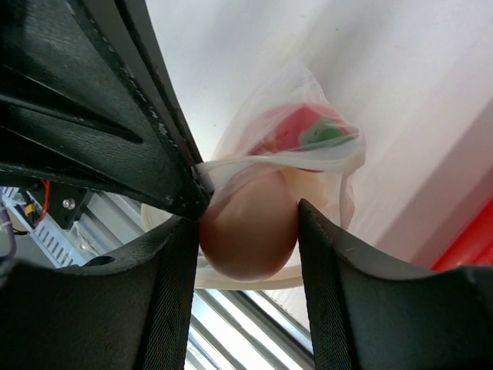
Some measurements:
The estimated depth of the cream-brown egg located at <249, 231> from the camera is thirteen centimetres.
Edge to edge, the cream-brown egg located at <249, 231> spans five centimetres.
